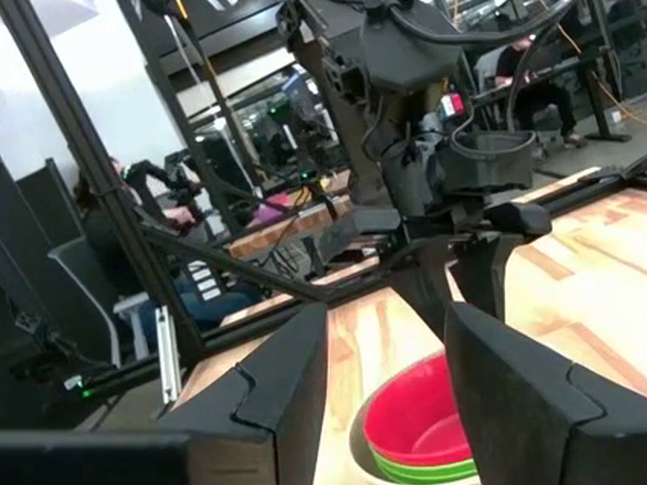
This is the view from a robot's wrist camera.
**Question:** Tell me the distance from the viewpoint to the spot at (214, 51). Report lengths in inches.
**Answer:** approx. 139.4 inches

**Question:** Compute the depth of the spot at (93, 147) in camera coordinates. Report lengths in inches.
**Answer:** approx. 28.2 inches

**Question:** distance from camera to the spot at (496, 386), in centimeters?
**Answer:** approx. 7.9 centimeters

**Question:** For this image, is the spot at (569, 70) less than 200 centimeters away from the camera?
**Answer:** nope

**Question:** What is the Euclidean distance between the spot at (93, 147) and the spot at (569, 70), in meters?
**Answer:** approx. 4.008 meters

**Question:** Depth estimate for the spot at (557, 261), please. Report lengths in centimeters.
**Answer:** approx. 59.5 centimeters

